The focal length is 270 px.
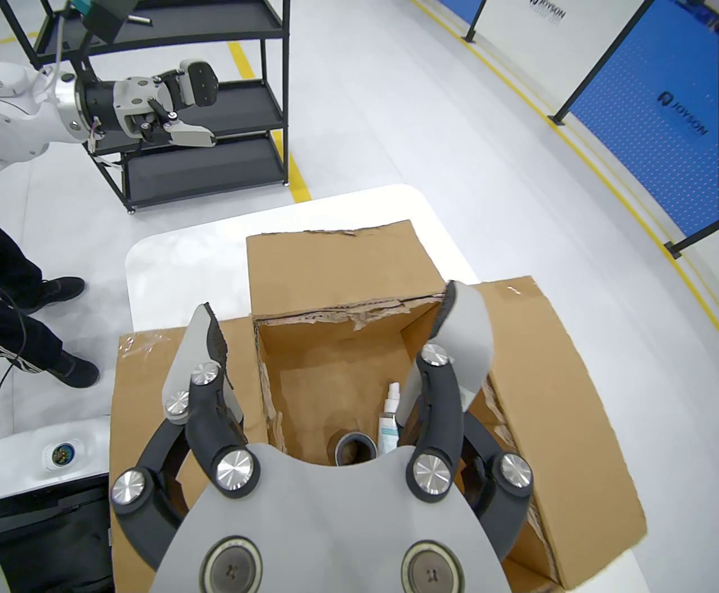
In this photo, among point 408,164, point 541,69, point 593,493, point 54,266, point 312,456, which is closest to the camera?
point 593,493

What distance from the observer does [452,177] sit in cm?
169.3

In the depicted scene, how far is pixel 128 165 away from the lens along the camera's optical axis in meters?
1.282

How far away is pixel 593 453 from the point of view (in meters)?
0.256

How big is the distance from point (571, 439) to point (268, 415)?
305 millimetres

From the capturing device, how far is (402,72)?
2.151 metres

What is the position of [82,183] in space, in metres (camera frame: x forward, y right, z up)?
(1.297, -1.319, 0.528)

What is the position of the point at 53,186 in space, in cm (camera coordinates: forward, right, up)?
(126.8, -145.4, 51.1)

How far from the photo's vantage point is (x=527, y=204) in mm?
1700

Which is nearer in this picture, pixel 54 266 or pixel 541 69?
pixel 54 266

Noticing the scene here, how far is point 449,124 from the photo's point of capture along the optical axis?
194.1 centimetres

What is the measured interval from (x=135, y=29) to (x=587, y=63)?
3.017 meters

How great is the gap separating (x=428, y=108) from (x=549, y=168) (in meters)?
1.018

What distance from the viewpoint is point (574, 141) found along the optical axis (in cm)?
217.1

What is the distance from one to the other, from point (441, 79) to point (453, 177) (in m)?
1.213

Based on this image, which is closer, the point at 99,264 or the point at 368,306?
the point at 368,306

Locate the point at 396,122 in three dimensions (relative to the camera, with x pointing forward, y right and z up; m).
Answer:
(1.850, 0.351, 1.162)

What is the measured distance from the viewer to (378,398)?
405 millimetres

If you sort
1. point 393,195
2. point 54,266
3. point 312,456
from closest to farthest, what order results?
point 312,456 < point 393,195 < point 54,266

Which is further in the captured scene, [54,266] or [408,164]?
[408,164]

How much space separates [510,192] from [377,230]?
178.9 cm

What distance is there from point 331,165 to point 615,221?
2054 millimetres

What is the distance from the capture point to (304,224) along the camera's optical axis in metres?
0.516
